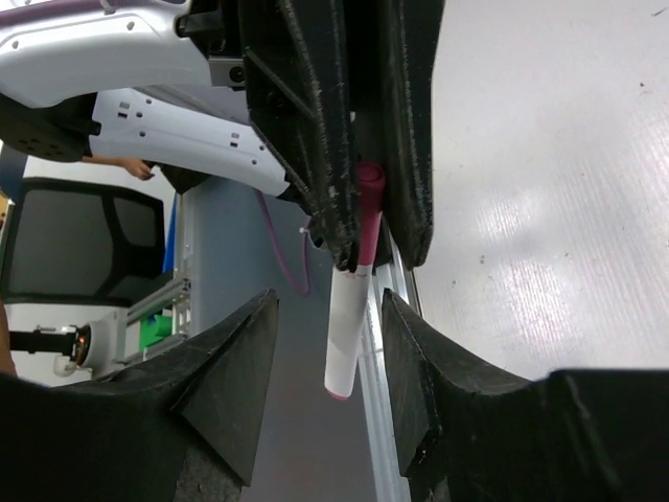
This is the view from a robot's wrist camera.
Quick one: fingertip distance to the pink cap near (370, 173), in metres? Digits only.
0.058
